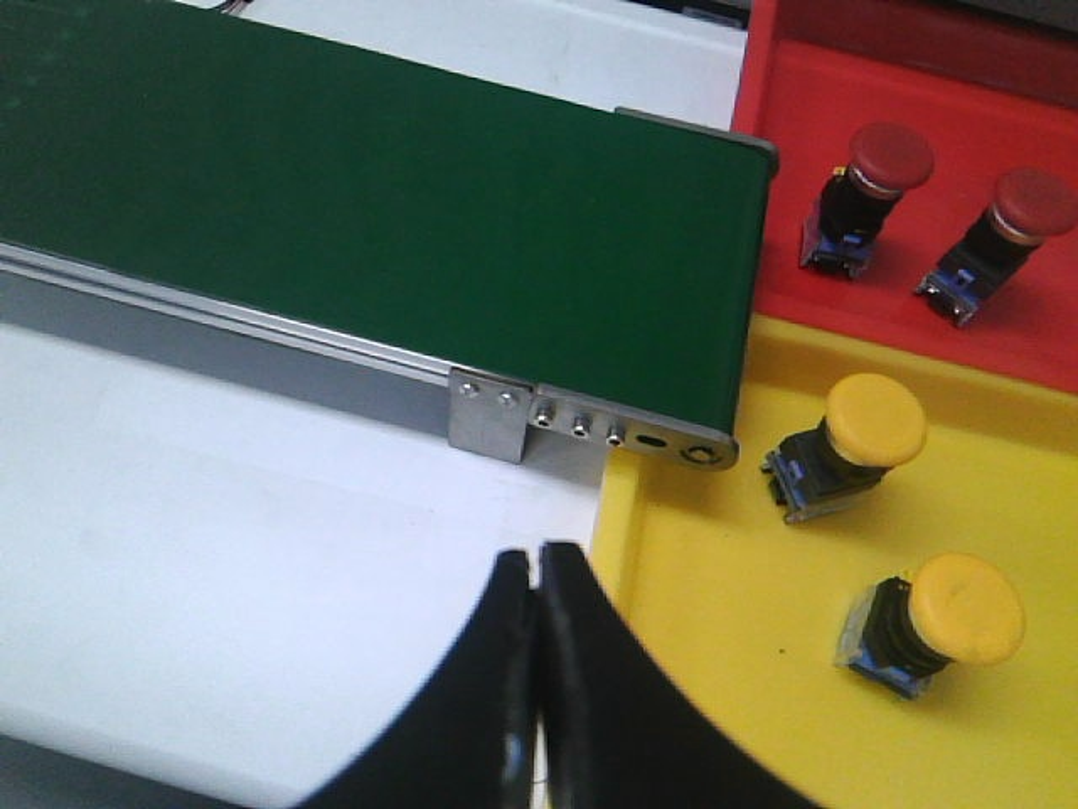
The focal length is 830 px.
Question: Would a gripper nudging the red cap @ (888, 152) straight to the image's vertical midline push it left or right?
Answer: left

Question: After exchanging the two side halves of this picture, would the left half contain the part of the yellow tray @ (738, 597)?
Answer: yes

